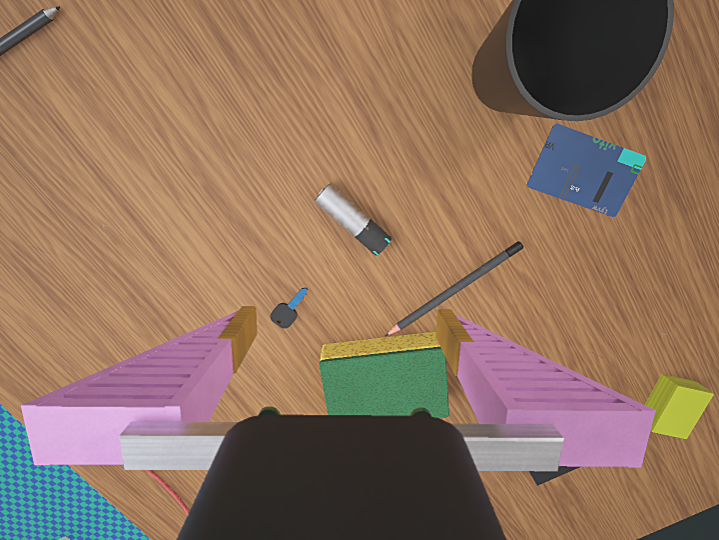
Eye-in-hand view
Question: If you measured from the camera, would the cup at pixel <571, 56> or the sponge at pixel <385, 376> be closer? Answer in JSON.
Answer: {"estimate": "cup"}

Question: When you look at this photo, can you tell me which of the two, pixel <535, 78> or the key at pixel <288, 310>, is positioned farther away from the camera that took it? Answer in JSON.
Answer: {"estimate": "key at pixel <288, 310>"}

Question: Distance of the pen at pixel <457, 286> from the lens? I need it in cm. Answer in JSON.
Answer: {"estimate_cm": 35}

Question: i need the depth for the card at pixel <585, 170>
I need it in cm. Answer in JSON.
Answer: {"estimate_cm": 33}

Question: If I'm looking through this camera, how far away is pixel <401, 197>? I need it in cm. Answer in JSON.
Answer: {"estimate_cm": 33}

Question: Need depth of pixel <104, 36> from the camera. I need it in cm. Answer in JSON.
Answer: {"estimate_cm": 30}

